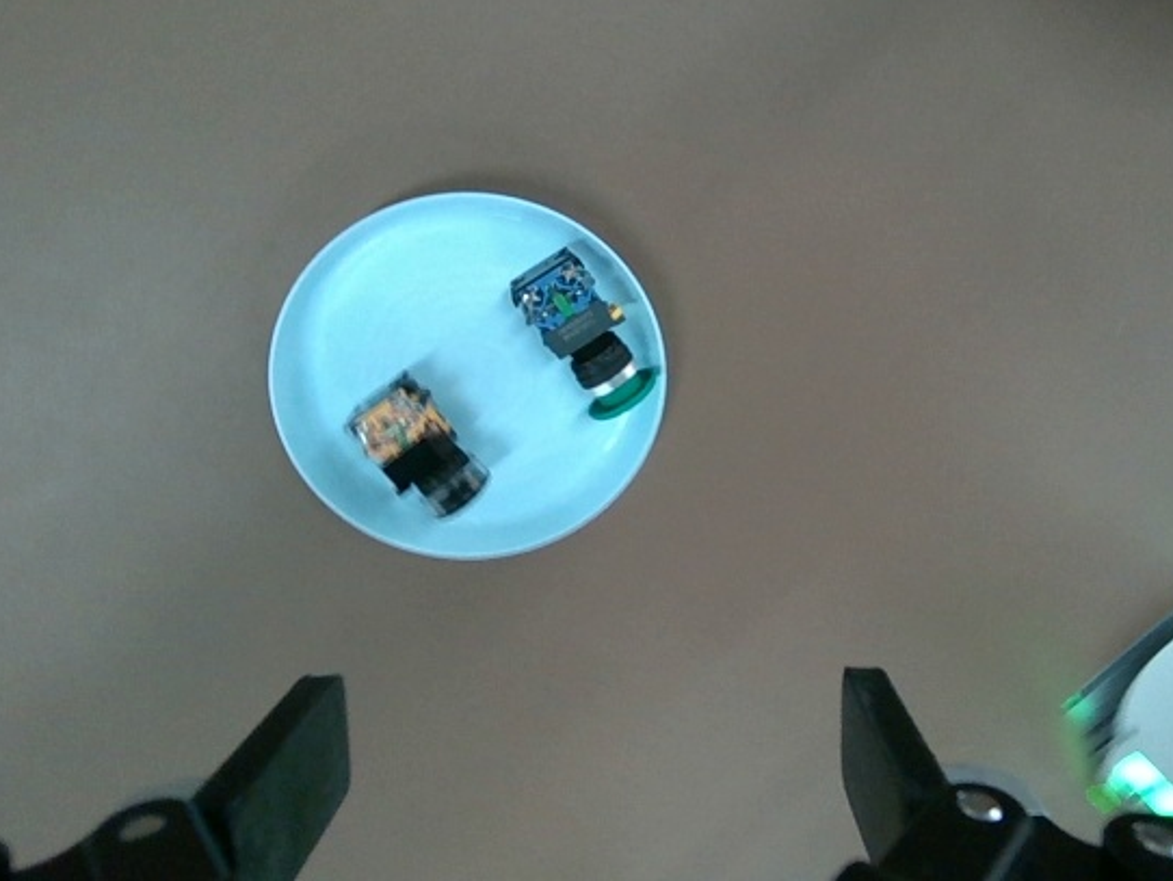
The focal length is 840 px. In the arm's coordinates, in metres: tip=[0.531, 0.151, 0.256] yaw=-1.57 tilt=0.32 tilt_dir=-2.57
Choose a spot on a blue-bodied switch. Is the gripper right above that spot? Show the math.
Blue-bodied switch: pixel (581, 334)
Where the gripper would land: (536, 331)
Offset right in the image ~ 0.020 m
Offset up in the image ~ -0.002 m
Image right, in the arm's axes = (cos(yaw), sin(yaw)) = (cos(-1.57), sin(-1.57)) = (0.001, -1.000)
Image up, in the arm's axes = (-sin(yaw), cos(yaw)) = (1.000, 0.001)
Move = offset right * image right + offset up * image up = 0.020 * (0.001, -1.000) + (-0.002) * (1.000, 0.001) = (-0.002, -0.020) m
New position = tip + move = (0.531, 0.151) + (-0.002, -0.020) = (0.529, 0.131) m
Length of the move = sqrt((-0.002)**2 + (-0.020)**2) = 0.02010 m
Lined up (within 0.02 m)? 0.02010 >= 0.02, so no
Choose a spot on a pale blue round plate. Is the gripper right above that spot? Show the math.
Pale blue round plate: pixel (321, 425)
Where the gripper would land: (536, 331)
Offset right in the image ~ -0.106 m
Offset up in the image ~ -0.046 m
Image right, in the arm's axes = (cos(yaw), sin(yaw)) = (cos(-1.57), sin(-1.57)) = (0.001, -1.000)
Image up, in the arm's axes = (-sin(yaw), cos(yaw)) = (1.000, 0.001)
Move = offset right * image right + offset up * image up = -0.106 * (0.001, -1.000) + (-0.046) * (1.000, 0.001) = (-0.046, 0.106) m
New position = tip + move = (0.531, 0.151) + (-0.046, 0.106) = (0.485, 0.257) m
Length of the move = sqrt((-0.046)**2 + 0.106**2) = 0.116 m
Lined up (within 0.02 m)? 0.116 >= 0.02, so no
